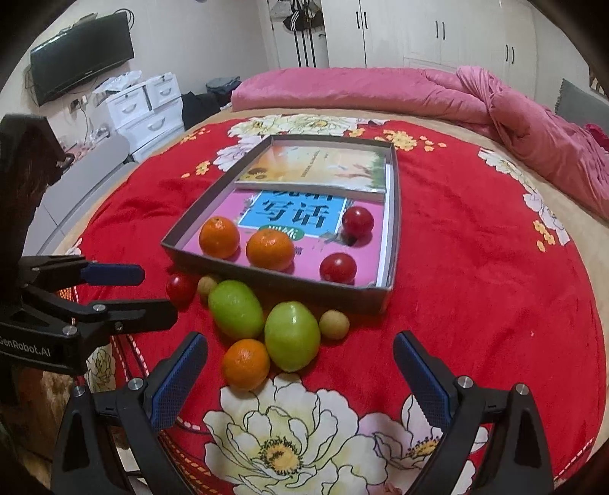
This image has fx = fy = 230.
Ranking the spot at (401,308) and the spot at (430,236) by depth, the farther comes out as the spot at (430,236).
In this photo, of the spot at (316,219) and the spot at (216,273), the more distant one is the spot at (316,219).
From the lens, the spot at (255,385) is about 14.8 cm away.
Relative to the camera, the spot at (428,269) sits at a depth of 19.4 cm.
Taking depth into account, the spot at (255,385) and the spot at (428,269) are 17.6 cm apart.
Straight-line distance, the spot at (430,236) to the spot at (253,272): 18.3 cm.
